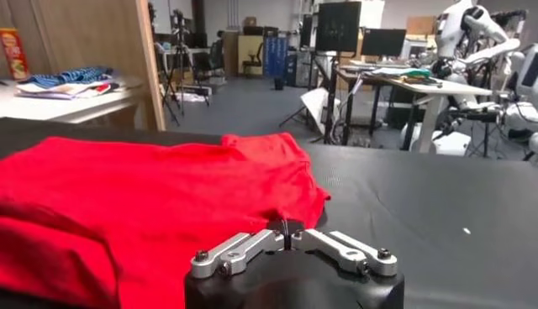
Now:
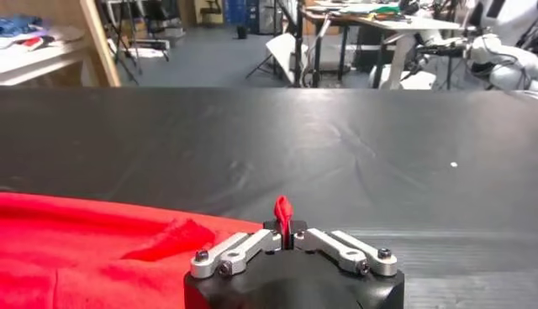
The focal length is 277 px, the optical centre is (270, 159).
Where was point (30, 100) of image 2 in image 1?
[96, 137]
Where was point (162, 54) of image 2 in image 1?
[204, 99]
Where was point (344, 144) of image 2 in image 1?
[360, 201]
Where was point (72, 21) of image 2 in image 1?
[135, 71]
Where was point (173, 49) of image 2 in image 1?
[214, 96]
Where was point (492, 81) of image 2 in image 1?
[531, 148]
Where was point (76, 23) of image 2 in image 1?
[138, 73]
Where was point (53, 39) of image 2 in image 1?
[118, 85]
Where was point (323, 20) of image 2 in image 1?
[355, 79]
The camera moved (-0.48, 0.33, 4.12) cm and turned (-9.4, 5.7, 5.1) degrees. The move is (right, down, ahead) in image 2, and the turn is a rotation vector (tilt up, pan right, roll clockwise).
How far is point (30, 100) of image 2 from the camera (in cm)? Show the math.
In image 1: (96, 137)
Lens distortion: small
Without the rotation = (96, 137) rotated by (9.4, -5.7, -5.1) degrees = (47, 106)
Disparity in x = 47 − 30 = 17 px
Pixels from centre = 47 − 270 = -223 px
Depth = (focal length × move right − pixels from centre × move ahead) / disparity = (277 × (-0.48) − (-223) × 4.12) / 17 = (-132.96 − (-918.76)) / 17 = 785.8 / 17 = 46.2 cm
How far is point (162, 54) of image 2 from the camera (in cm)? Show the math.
In image 1: (204, 99)
Lens distortion: small
Without the rotation = (204, 99) rotated by (9.4, -5.7, -5.1) degrees = (162, 55)
Disparity in y = 55 − 54 = 1 px, too small to triangulate
Estimated depth ≈ 418.9 cm
